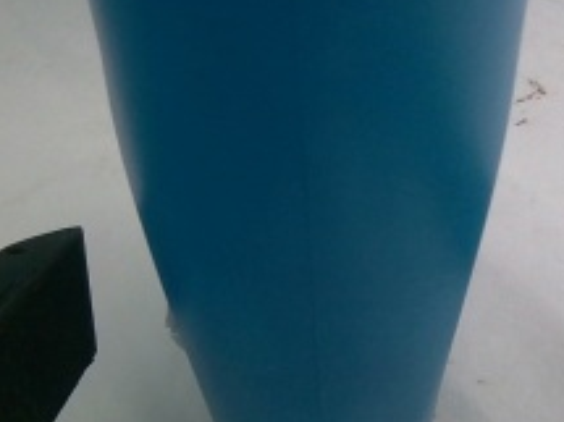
How much distance lies between the point at (14, 129) and the point at (127, 226), point to point (cm)? Just the number. 7
Which is more close to camera, the point at (14, 129) or the point at (476, 404)? point at (476, 404)
The point at (423, 336) is it farther from camera than the point at (74, 218)? no
Work out how far the point at (137, 234) is from the camera's viewpoint. Give it in cm. Just the number. 18
what's the gap in depth from the point at (428, 43) to the point at (127, 226)
Give it in cm. Just the number. 13
